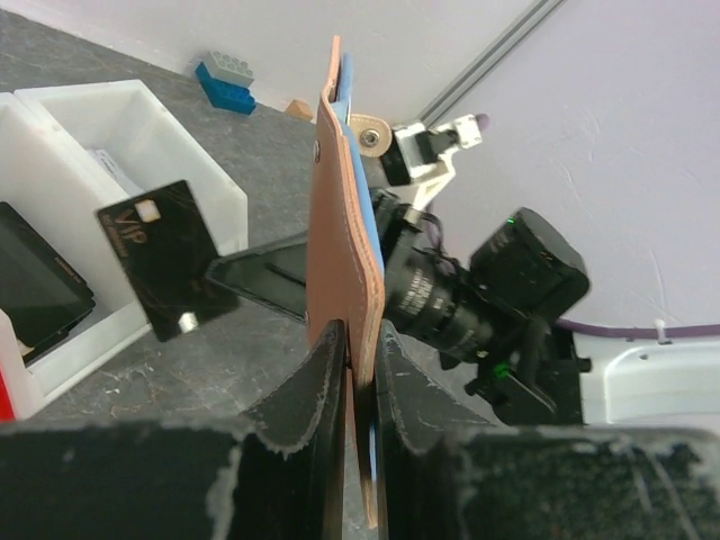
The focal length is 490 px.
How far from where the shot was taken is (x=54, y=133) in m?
0.335

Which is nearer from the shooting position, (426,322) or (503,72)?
(426,322)

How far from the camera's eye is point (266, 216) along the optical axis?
585mm

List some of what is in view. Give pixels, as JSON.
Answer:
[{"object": "blue card", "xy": [348, 82]}]

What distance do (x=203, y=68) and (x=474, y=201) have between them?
521 millimetres

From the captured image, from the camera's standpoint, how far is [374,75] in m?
0.823

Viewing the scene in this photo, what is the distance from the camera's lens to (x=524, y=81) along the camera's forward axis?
862mm

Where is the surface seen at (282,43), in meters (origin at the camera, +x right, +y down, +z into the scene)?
(-0.110, -0.322, 0.690)

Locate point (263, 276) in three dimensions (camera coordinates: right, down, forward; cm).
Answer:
(-5.9, 0.4, 30.2)

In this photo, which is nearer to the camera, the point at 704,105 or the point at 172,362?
the point at 172,362

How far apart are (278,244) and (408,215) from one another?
83 millimetres

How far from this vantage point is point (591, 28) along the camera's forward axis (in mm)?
793

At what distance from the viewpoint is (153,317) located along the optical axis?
0.287 metres

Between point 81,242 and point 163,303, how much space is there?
0.115m

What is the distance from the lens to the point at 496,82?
895mm

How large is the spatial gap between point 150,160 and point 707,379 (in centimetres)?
47.7

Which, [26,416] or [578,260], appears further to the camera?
[578,260]

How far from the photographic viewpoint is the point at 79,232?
13.80 inches
